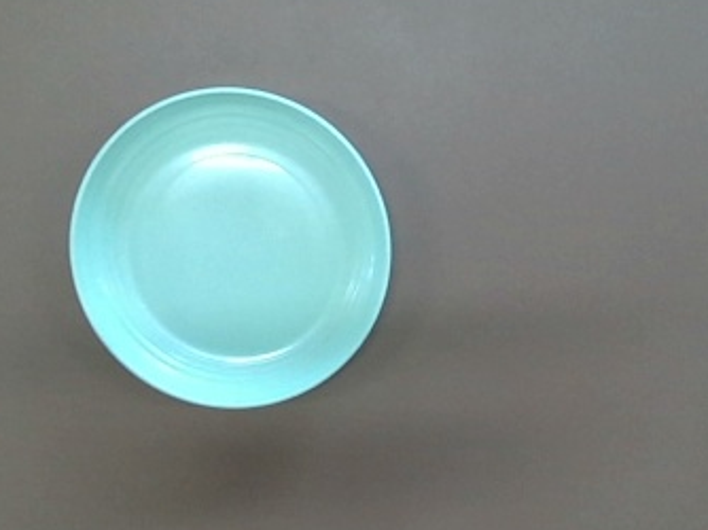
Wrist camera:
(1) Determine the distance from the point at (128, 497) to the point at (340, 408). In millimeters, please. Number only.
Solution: 159
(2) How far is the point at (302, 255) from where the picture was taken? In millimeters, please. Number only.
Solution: 526
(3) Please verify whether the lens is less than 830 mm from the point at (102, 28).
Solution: Yes
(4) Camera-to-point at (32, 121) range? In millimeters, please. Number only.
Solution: 520
